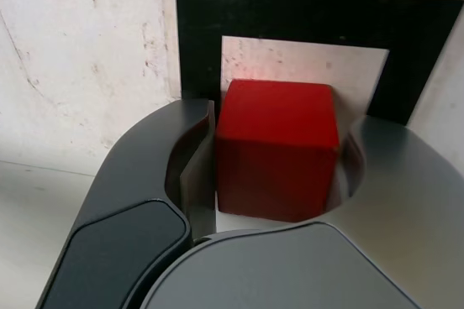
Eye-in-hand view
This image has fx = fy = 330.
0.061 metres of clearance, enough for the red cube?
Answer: Yep.
